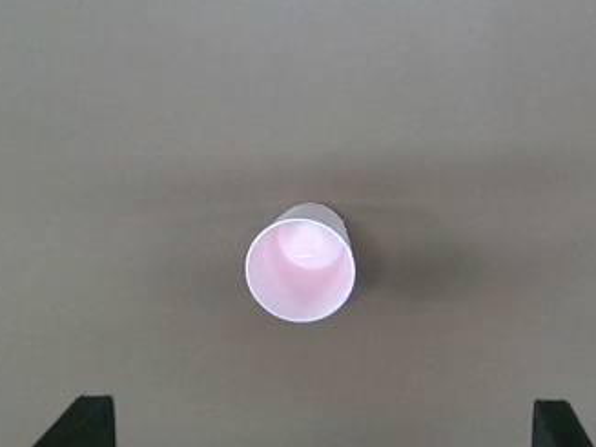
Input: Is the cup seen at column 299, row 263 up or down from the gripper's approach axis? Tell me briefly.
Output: Move down.
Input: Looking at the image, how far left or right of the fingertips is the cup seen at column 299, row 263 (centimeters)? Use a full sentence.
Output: Centering the tool tip on the cup seen at column 299, row 263 calls for a sideways translation of 4.8 centimeters left.
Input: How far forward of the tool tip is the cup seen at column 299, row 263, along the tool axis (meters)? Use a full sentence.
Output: Ignoring sideways offset, the cup seen at column 299, row 263 is ahead of the fingertips along the gripper's pointing direction by 0.397 meters.
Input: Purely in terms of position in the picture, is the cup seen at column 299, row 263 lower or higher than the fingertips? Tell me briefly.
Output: In the picture, the cup seen at column 299, row 263 appears higher than the fingertips.
